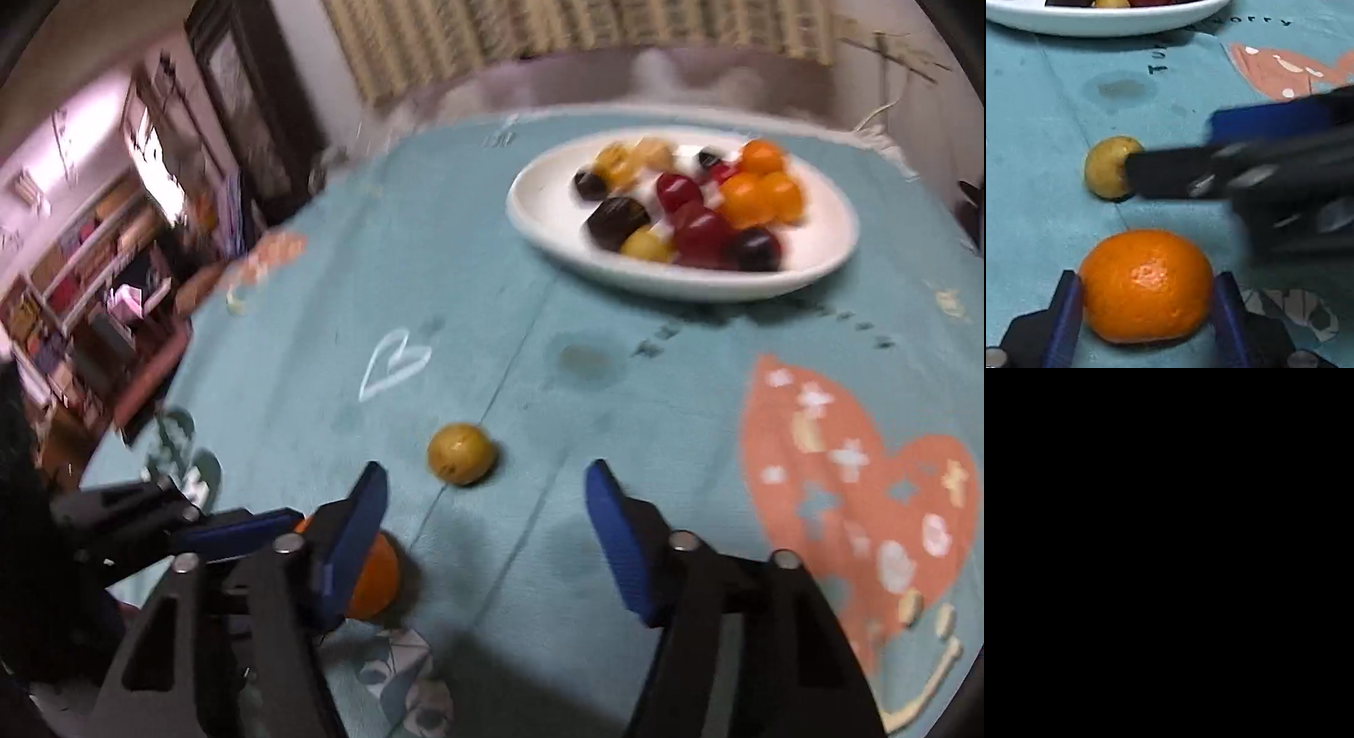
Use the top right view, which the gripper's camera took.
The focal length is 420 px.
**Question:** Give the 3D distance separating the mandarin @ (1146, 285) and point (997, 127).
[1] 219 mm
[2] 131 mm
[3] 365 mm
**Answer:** 2

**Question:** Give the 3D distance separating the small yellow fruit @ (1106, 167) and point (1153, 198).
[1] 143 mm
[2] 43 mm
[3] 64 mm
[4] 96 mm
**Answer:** 2

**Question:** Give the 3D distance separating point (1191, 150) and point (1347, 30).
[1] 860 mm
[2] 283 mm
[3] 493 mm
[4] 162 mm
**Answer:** 2

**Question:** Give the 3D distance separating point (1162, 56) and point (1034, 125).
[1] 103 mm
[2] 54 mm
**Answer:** 1

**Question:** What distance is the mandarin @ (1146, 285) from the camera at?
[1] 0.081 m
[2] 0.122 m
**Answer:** 2

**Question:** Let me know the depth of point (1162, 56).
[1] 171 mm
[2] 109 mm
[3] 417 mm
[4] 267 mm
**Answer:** 4

